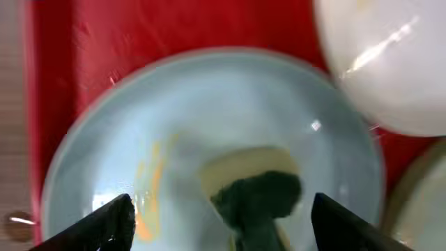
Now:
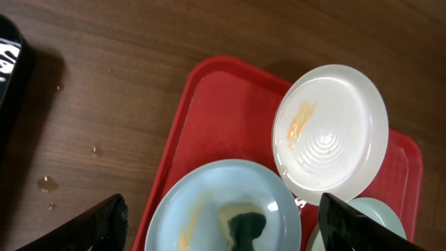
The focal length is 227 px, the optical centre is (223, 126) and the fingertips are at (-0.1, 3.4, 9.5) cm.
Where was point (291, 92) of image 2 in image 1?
out of view
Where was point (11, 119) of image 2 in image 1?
out of view
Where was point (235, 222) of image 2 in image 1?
[226, 200]
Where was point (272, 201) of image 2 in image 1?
[319, 139]
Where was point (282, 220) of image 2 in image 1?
[339, 171]
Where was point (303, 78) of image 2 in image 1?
out of view
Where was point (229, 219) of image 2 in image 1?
[214, 195]
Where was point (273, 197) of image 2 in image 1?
[321, 130]
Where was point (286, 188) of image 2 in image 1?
[350, 109]
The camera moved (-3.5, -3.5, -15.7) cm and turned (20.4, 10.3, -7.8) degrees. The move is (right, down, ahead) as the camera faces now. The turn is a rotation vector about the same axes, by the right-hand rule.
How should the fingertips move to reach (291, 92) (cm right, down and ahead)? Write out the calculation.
In image 1: out of view, so can't triangulate
Depth by eye: about 27.5 cm
Right of the camera = (x - centre x) * depth / focal length = (291 - 223) * 27.5 / 227 = 8.2 cm
Down from the camera = (y - centre y) * depth / focal length = (92 - 126) * 27.5 / 227 = -4.1 cm
From the fingertips = (right, down, depth) - fingertips = (8.2, -4.1, 27.5) - (-0.1, 3.4, 9.5) = (8.3, -7.5, 18.0) cm
Would closing now pinch that exact spot? no
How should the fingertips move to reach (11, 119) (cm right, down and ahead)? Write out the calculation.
In image 1: out of view, so can't triangulate
Depth by eye: about 20.7 cm
Right of the camera: about -19.6 cm
Down from the camera: about -0.6 cm
From the fingertips = (right, down, depth) - fingertips = (-19.6, -0.6, 20.7) - (-0.1, 3.4, 9.5) = (-19.5, -4.0, 11.2) cm
Would closing now pinch that exact spot? no
